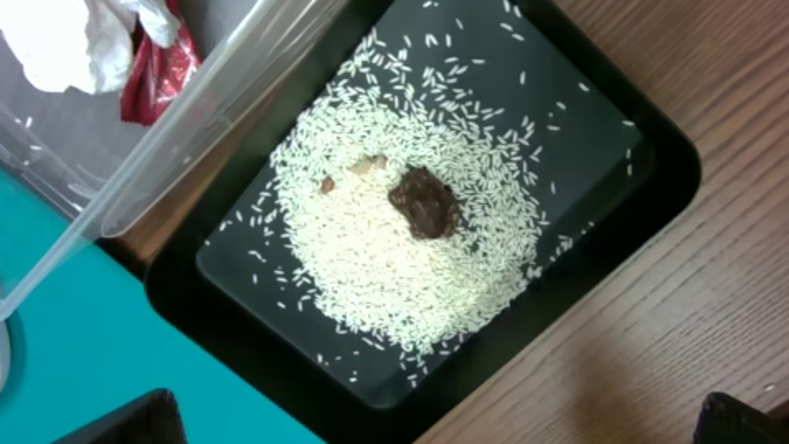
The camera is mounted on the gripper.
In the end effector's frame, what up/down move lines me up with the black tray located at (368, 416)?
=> Down 20.0 centimeters.
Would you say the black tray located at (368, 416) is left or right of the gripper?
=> left
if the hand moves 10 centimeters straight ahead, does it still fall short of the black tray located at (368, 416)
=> Yes.
